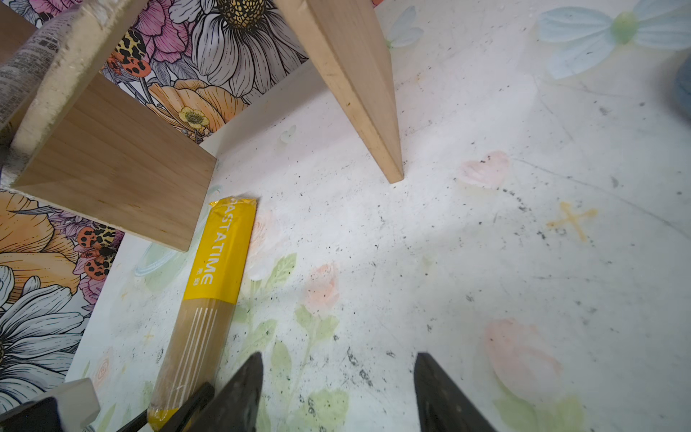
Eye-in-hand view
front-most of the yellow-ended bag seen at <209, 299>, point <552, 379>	point <552, 379>
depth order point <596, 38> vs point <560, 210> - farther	point <596, 38>
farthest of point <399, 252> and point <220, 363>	point <220, 363>
